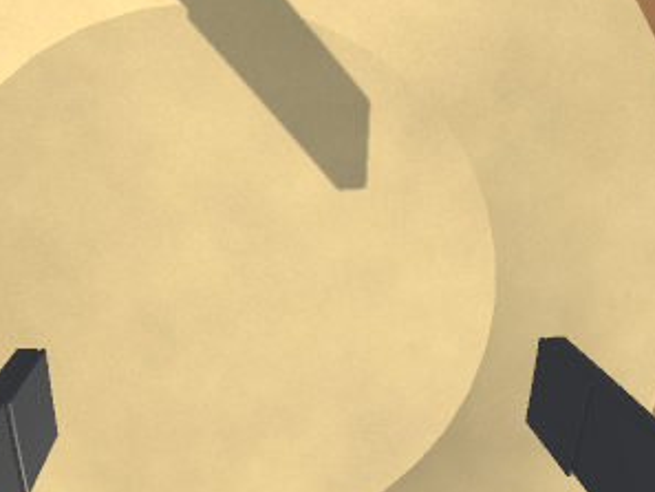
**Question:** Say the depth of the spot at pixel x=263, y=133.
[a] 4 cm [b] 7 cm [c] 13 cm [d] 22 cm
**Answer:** c

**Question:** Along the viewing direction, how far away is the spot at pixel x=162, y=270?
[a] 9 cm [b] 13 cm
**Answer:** b

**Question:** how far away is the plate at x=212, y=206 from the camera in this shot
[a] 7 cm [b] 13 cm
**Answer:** b

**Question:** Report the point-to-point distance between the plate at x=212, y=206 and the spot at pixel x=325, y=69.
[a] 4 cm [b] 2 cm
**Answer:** a

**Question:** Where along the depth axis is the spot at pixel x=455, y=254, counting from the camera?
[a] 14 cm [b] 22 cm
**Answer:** a

